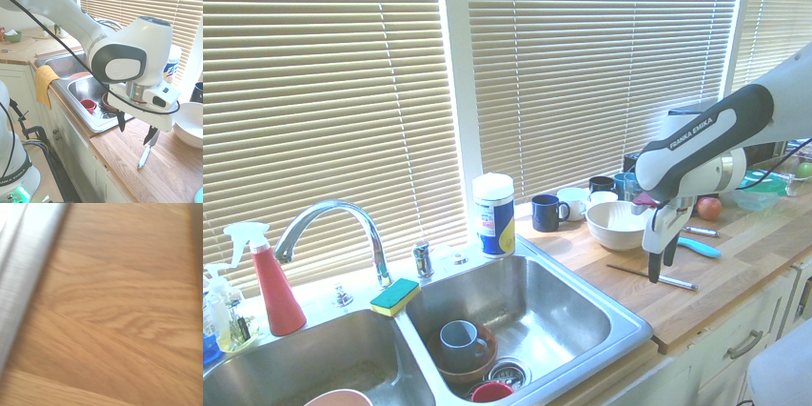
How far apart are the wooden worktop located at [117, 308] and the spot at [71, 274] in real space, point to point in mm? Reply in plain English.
Approximately 47mm.
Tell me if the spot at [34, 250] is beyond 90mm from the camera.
yes
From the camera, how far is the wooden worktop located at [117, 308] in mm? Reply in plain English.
Roughly 210mm from the viewpoint.
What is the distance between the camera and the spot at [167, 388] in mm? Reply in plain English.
205mm from the camera.
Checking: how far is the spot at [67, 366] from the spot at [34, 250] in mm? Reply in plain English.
My estimate is 97mm.
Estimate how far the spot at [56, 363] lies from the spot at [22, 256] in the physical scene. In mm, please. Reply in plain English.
Just about 90mm.
